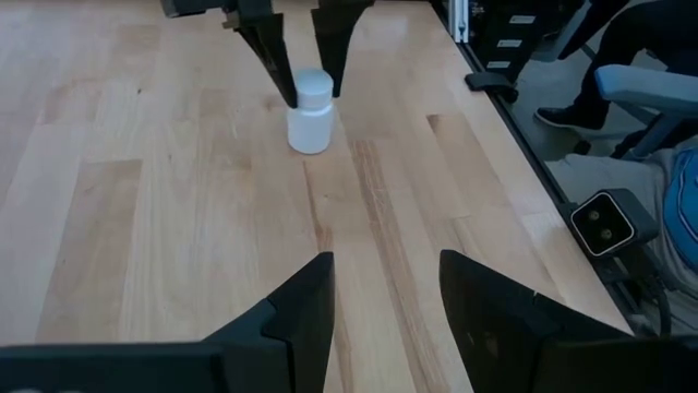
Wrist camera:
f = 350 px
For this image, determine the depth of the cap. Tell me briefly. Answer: The cap sits about 11.4 inches away.
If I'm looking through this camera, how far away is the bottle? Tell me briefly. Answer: Maybe 12.0 inches.
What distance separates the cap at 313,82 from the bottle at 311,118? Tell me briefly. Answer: 1.2 inches
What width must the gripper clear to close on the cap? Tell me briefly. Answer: Around 1.1 inches across.
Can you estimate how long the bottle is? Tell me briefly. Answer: Roughly 3.0 inches.
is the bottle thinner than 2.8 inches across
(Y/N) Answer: Y
